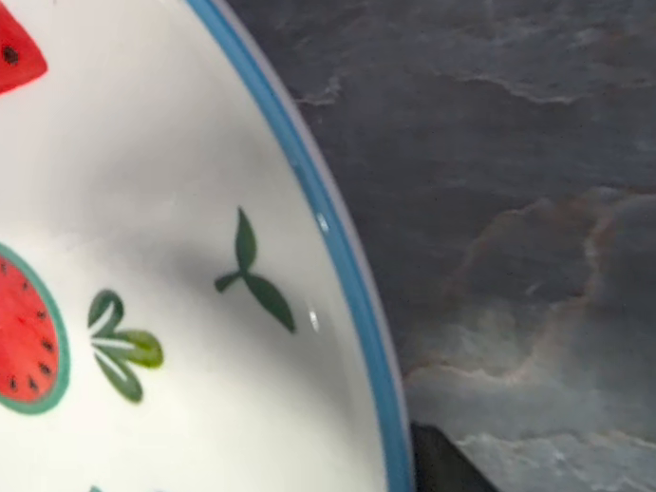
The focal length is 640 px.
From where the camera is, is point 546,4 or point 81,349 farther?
point 81,349

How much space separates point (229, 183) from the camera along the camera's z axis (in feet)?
0.343

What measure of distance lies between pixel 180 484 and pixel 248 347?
38 millimetres

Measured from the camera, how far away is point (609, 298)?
5.29 inches

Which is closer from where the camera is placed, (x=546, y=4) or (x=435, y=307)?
(x=546, y=4)

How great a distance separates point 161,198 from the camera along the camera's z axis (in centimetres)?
11.3

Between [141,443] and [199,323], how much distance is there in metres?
0.034

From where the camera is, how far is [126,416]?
0.139 metres

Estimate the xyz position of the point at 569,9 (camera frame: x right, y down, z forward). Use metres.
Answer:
(0.039, -0.038, 0.116)

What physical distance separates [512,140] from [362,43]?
1.22 inches

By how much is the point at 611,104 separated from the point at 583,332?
40mm

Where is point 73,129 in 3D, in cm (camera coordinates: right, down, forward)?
(-4.8, -2.0, 11.4)

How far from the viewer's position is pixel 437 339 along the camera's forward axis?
5.80 inches

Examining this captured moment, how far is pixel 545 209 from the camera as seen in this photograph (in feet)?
0.430

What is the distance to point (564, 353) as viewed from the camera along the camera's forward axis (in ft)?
0.462

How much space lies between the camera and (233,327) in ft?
0.390

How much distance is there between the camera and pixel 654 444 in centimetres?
14.3

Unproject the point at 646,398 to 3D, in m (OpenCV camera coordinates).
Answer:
(0.052, 0.023, 0.140)

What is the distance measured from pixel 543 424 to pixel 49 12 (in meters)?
0.119

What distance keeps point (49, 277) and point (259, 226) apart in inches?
2.25
